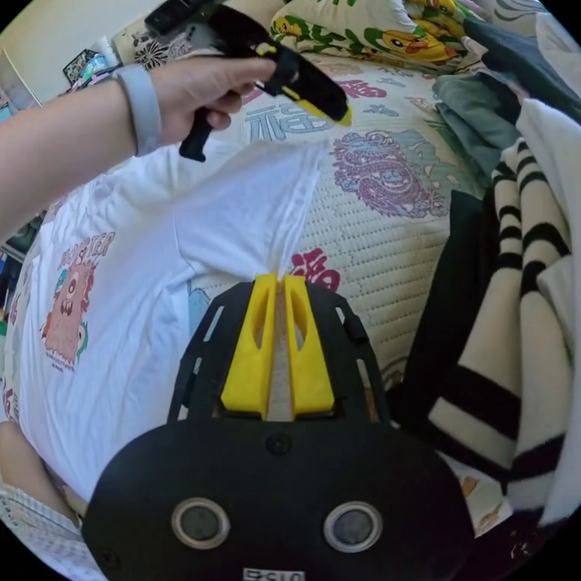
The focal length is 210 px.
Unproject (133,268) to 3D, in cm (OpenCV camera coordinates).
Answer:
(-22.0, -2.9, 24.5)

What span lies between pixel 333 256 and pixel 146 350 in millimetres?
233

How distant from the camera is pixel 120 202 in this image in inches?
12.23

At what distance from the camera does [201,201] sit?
0.260 meters

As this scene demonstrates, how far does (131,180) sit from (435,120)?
0.637 meters

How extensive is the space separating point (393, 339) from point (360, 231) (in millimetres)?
115

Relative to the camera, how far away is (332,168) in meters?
0.250

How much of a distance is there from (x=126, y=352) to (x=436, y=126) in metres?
0.615

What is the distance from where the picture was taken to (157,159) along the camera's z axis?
1.085 ft

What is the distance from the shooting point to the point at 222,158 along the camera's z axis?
286 mm

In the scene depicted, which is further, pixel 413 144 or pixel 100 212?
pixel 100 212

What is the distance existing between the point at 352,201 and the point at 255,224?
0.381 feet

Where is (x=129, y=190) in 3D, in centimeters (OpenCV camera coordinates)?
(-32.3, -19.8, 31.7)

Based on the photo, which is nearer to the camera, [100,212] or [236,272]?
[236,272]

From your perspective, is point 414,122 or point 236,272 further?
point 414,122

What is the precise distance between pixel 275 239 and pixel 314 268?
54mm

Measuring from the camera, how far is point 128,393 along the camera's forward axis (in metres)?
0.191

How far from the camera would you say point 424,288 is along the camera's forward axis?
0.185 m

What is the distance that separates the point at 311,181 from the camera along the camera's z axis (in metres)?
0.246

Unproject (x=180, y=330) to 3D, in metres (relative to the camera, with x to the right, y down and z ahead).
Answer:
(-0.117, 0.044, 0.205)

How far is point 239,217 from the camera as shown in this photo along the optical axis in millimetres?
241
